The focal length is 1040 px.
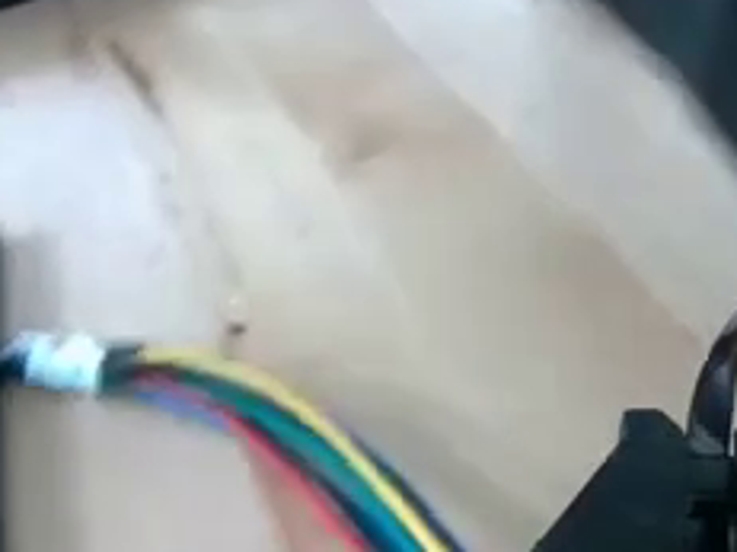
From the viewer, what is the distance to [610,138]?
0.279 m

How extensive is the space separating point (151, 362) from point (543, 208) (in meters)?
0.100

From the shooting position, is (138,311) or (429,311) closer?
(429,311)

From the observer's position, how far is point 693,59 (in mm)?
137

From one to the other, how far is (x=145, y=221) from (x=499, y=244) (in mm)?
100

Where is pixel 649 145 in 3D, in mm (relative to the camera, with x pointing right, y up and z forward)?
(76, 36, 273)

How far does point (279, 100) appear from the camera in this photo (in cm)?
33.3

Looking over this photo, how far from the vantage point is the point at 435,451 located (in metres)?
0.212

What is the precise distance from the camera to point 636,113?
0.286 metres

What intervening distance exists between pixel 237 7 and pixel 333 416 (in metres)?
0.209

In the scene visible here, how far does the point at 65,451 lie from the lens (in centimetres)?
23.9

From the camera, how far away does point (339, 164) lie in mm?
299

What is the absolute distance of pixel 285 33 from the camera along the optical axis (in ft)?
1.204

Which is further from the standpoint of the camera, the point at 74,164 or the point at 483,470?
the point at 74,164

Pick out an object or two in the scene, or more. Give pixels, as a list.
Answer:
- cables (304,464)
- thin black tie (719,384)

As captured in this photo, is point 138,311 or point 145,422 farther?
point 138,311

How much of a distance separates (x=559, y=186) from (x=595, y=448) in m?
0.088

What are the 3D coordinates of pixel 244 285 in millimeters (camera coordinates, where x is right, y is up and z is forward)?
(-28, -2, 268)
